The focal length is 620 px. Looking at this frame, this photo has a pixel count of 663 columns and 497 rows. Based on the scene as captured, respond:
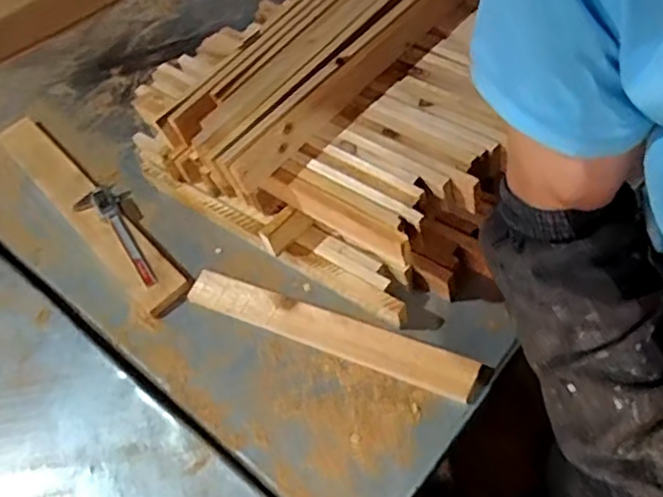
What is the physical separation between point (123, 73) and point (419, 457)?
0.907 meters

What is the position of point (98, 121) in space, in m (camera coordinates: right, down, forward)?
(-0.426, -0.233, 1.139)

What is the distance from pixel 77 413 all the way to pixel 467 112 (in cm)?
61.3

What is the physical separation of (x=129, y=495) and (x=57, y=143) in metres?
0.660

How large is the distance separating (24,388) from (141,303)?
7.26 inches

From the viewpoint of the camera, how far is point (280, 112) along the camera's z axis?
0.759 metres

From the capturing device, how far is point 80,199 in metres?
0.978

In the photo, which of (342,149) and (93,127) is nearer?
(342,149)

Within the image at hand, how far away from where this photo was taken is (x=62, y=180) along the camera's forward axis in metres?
1.028

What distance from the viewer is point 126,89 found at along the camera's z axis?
1.171 metres

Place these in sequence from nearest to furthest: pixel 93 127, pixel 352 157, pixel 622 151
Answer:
pixel 622 151 < pixel 352 157 < pixel 93 127

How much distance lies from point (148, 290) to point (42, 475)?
0.261 m

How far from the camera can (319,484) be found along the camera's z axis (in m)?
0.675

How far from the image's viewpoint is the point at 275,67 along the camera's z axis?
0.812 meters

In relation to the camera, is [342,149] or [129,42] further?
[129,42]

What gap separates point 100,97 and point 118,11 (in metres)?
0.285

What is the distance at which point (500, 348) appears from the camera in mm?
726

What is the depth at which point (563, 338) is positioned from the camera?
1.391 ft

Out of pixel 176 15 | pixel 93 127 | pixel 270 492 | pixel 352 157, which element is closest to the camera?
pixel 270 492

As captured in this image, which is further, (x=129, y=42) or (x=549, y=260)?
(x=129, y=42)

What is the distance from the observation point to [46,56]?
1294 mm

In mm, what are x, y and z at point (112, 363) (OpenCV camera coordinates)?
(-283, 148, 802)

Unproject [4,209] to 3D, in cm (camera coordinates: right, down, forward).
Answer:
(-53.9, -6.4, 102.5)
